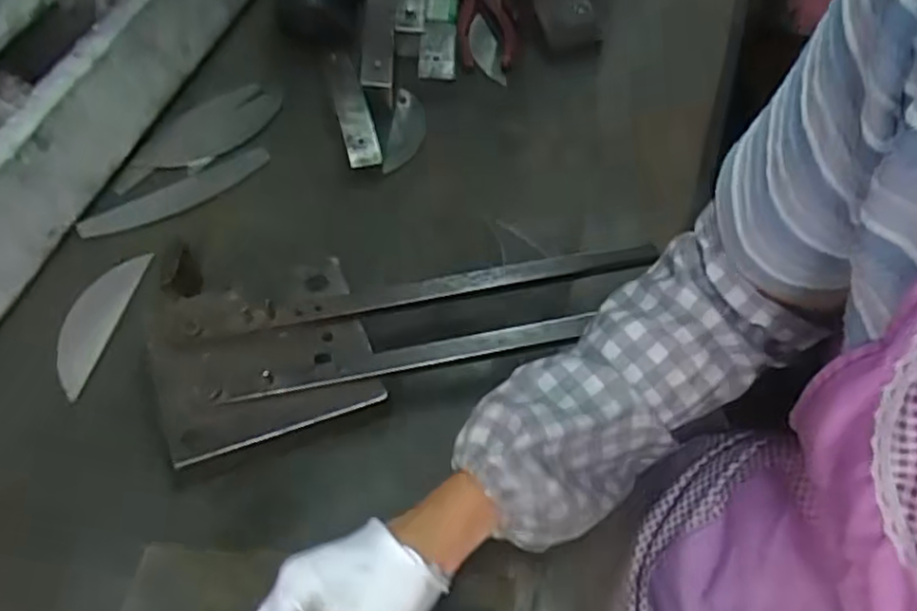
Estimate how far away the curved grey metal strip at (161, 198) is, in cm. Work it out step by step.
Opposite edges: (82, 238), (269, 156)
Actual size: about 16.1 cm
Size in the image = sqrt((269 - 82)^2 + (238 - 156)^2) = 204 px
Focal length: about 730 px
Depth = focal length * actual size / size in the image = 730 * 16.1 / 204 = 57.6 cm
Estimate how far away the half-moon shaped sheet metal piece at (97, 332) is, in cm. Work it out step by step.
Opposite edges: (151, 252), (70, 402)
Actual size: about 12.0 cm
Size in the image = sqrt((151 - 70)^2 + (402 - 252)^2) = 170 px
Depth = focal length * actual size / size in the image = 730 * 12.0 / 170 = 51.5 cm
